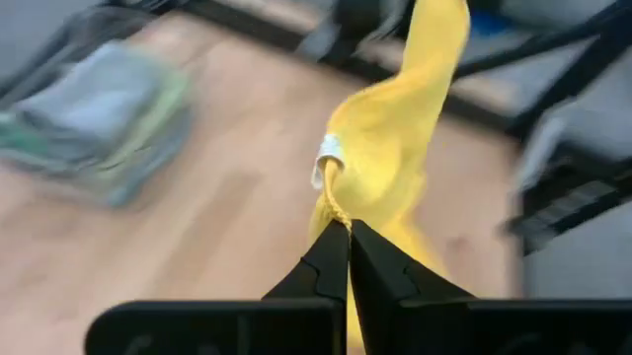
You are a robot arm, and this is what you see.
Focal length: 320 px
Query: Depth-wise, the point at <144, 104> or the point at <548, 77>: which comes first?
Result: point at <144, 104>
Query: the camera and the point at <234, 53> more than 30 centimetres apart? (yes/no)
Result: yes
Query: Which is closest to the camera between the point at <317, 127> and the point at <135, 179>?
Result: point at <135, 179>
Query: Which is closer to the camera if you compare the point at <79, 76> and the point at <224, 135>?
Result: point at <79, 76>
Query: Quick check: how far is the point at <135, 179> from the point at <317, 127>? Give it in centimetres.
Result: 28.0
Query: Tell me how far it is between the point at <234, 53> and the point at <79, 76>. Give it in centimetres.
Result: 29.0
